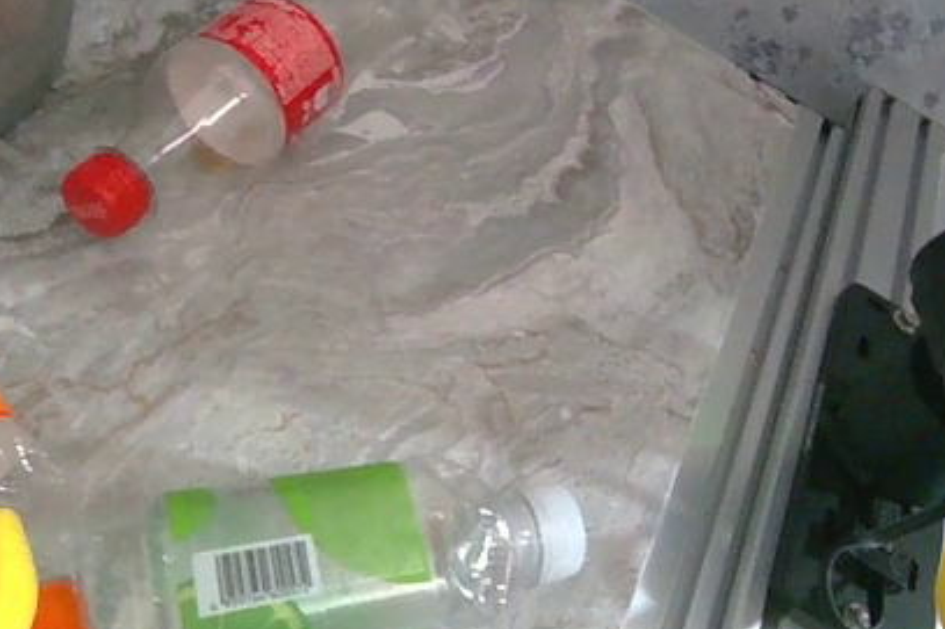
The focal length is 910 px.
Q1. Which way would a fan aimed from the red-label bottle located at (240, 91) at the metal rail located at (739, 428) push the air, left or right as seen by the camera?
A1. right

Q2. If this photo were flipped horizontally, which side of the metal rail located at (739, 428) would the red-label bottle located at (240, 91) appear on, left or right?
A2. right

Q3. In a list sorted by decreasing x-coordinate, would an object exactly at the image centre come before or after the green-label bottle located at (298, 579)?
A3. before

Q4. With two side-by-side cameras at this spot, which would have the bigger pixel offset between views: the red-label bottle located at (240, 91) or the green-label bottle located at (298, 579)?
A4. the green-label bottle

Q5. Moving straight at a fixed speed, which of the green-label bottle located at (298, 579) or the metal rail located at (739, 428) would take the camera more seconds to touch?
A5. the metal rail

